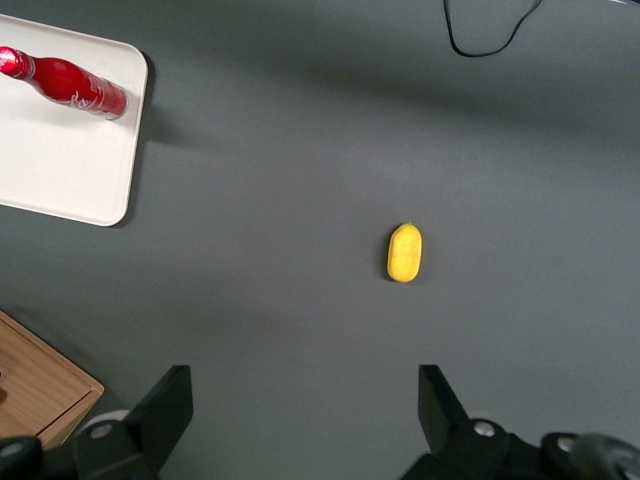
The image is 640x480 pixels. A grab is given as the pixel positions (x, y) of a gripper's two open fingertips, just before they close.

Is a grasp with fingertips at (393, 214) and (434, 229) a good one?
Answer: No

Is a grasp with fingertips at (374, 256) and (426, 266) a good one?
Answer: Yes

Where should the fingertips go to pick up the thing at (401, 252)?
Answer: [[381, 251], [422, 252]]

